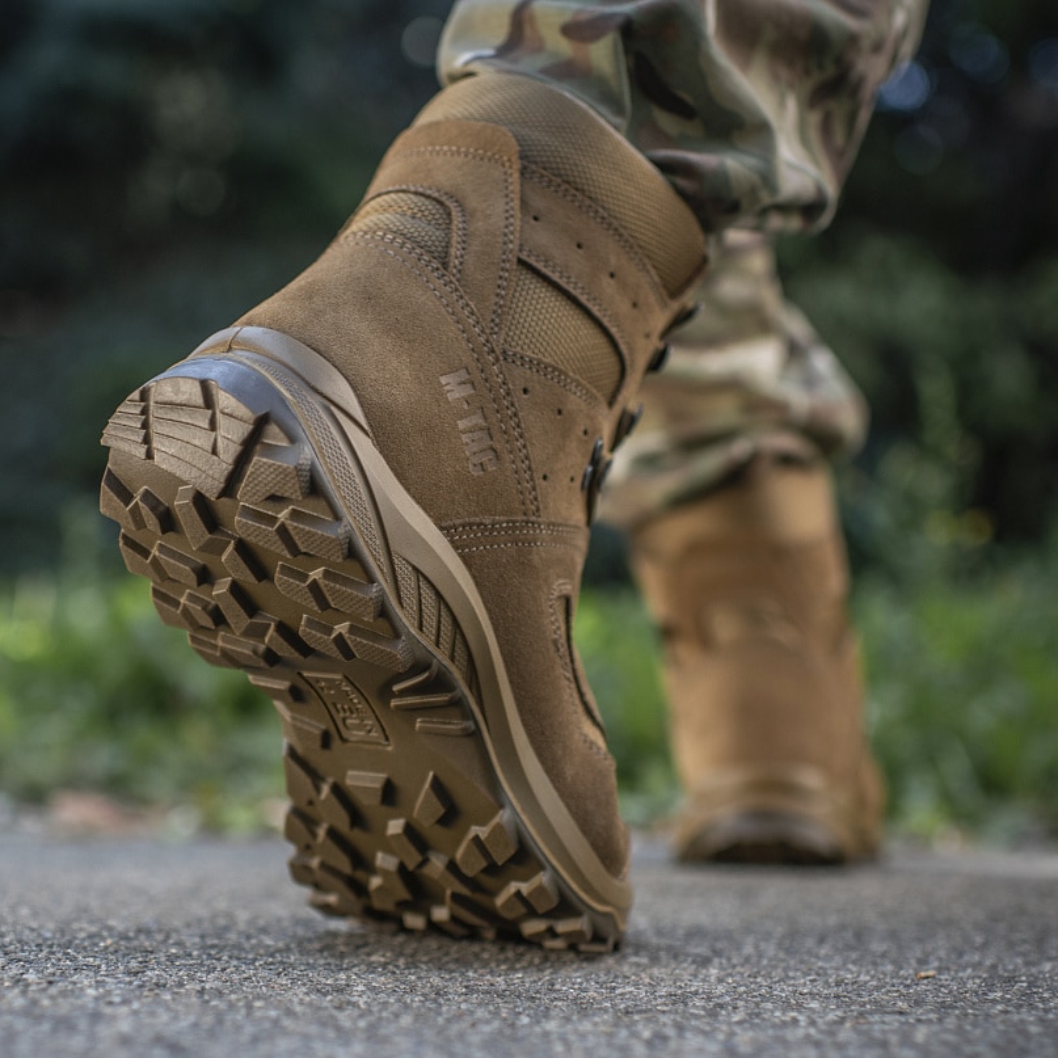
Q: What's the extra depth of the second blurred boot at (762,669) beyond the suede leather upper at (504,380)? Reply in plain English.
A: Compared with the suede leather upper at (504,380), the second blurred boot at (762,669) is farther from the lens by 35.1 cm.
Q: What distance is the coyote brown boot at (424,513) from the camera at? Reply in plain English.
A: The camera is separated from the coyote brown boot at (424,513) by 66.4 cm.
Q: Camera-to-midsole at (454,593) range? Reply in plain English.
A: The midsole at (454,593) appears at a camera distance of 66.4 cm.
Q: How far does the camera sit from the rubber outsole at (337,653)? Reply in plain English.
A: Looking through the camera, the rubber outsole at (337,653) is about 65.1 cm away.
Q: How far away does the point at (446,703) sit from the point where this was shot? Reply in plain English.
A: The depth of the point at (446,703) is 66.1 cm.
